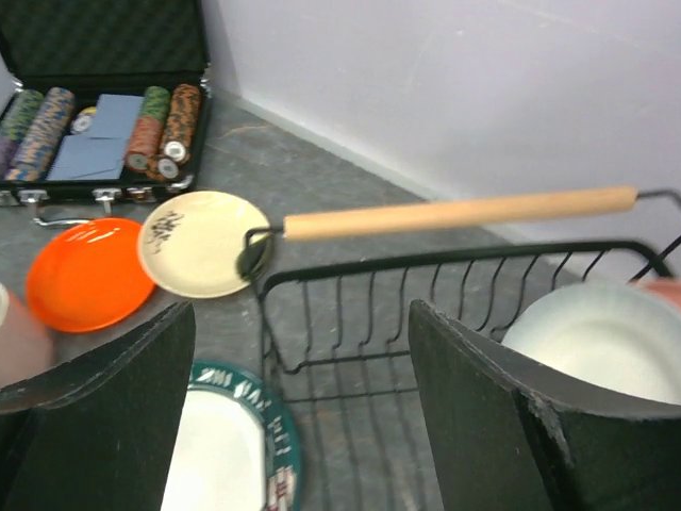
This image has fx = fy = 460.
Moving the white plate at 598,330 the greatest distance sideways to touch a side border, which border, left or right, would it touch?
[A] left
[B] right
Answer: A
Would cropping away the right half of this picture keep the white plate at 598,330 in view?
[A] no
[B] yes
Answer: A
